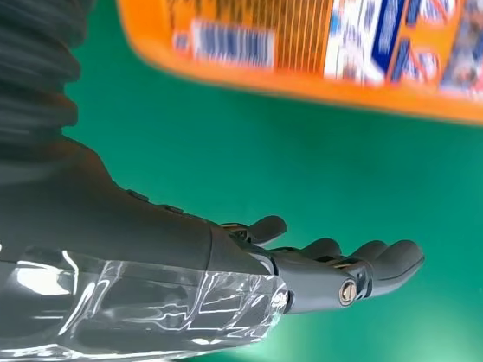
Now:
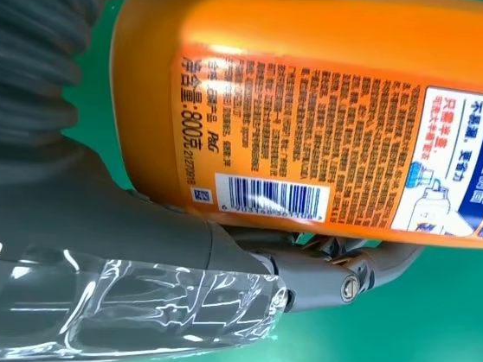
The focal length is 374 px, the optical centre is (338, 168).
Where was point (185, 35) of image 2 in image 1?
out of view
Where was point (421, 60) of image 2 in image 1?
out of view
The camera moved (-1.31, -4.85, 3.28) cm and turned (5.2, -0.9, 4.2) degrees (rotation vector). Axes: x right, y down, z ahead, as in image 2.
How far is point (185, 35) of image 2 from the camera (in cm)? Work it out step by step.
Match in image 1: out of view, so can't triangulate
Estimated depth ≈ 9.6 cm
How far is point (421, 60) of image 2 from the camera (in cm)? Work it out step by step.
Match in image 1: out of view, so can't triangulate
Estimated depth ≈ 11.2 cm
